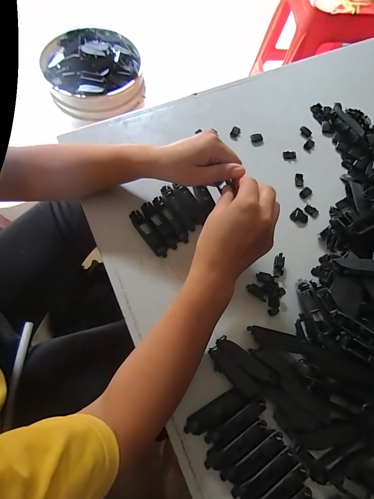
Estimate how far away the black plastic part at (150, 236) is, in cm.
34.9
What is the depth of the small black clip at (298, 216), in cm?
37.3
